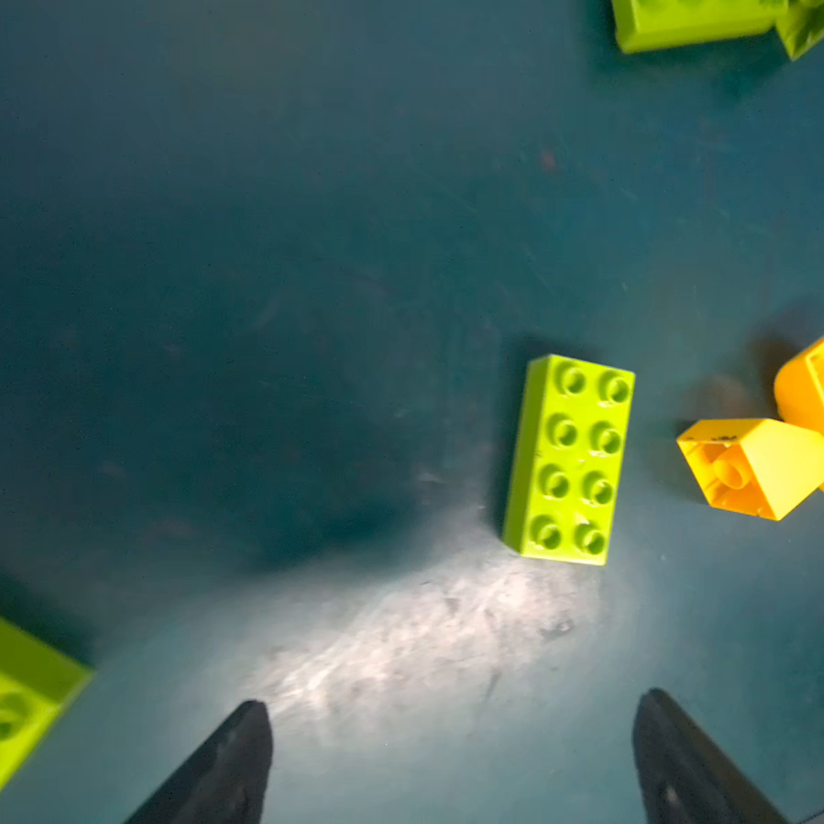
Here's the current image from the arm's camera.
In the image from the wrist camera, what shift lines the gripper up on the green brick at (575, 393)?
1: 42 mm right, 30 mm down
2: 42 mm right, 30 mm up
3: 42 mm left, 30 mm up
4: 42 mm left, 30 mm down

2: 42 mm right, 30 mm up

How far must I push the gripper forward so the fingertips line up with the green brick at (575, 393)?
1: 157 mm
2: 111 mm
3: 55 mm
4: 78 mm

4: 78 mm

